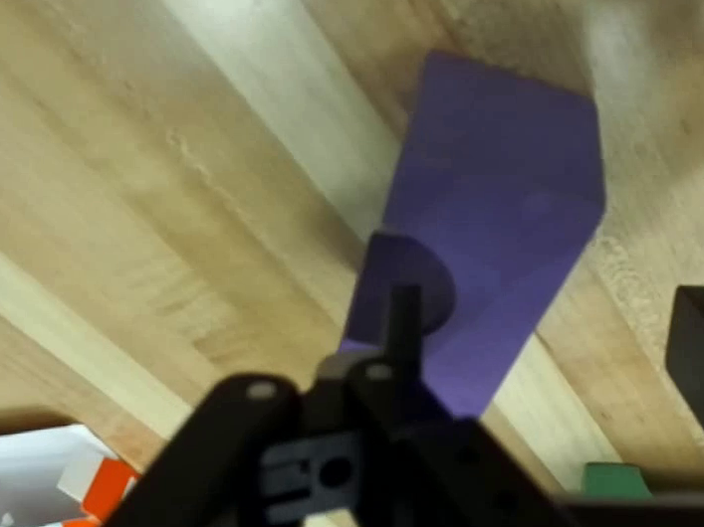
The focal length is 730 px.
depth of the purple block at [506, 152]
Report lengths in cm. roughly 12.9 cm
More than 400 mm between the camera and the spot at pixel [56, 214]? nope
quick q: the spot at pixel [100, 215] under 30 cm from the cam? yep
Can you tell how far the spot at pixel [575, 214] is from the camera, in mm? roughly 125 mm
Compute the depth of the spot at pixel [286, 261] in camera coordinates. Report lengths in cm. roughly 20.9 cm
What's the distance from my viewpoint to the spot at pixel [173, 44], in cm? roughly 16.7 cm
